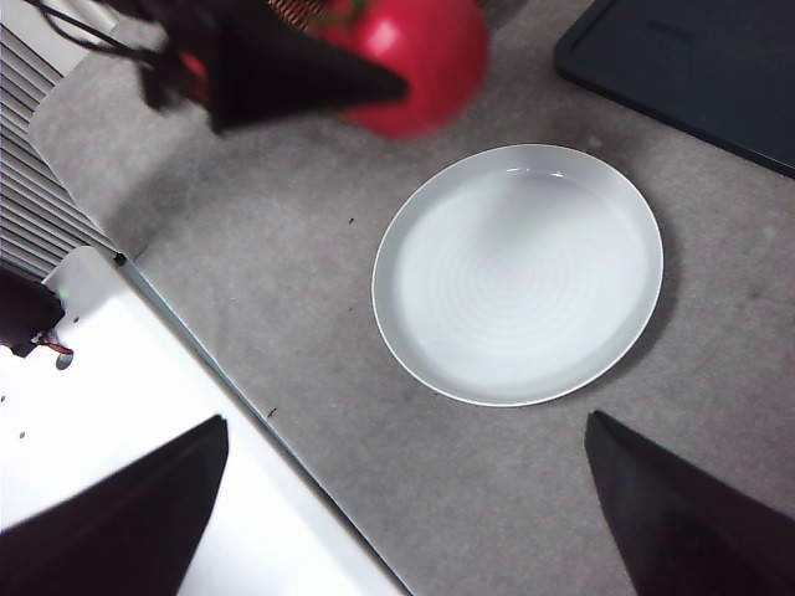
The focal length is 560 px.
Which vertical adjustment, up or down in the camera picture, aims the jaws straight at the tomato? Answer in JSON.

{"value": "up"}

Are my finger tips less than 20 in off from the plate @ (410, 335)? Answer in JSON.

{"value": true}

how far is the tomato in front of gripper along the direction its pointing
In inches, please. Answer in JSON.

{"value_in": 6.0}

